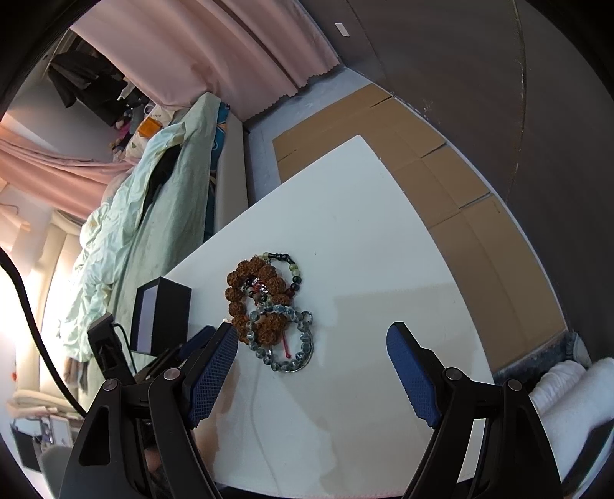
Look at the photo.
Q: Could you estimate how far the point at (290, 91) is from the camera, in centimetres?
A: Depth: 123.1 centimetres.
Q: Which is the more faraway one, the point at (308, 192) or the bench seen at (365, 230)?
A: The point at (308, 192), I'd say.
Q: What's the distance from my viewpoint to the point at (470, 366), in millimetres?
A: About 125 millimetres from the camera.
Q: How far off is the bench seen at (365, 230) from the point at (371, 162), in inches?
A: They're about 3.3 inches apart.
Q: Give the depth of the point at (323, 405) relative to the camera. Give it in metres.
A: 0.175 metres from the camera.
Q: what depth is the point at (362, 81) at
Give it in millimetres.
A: I'd say 1025 millimetres.
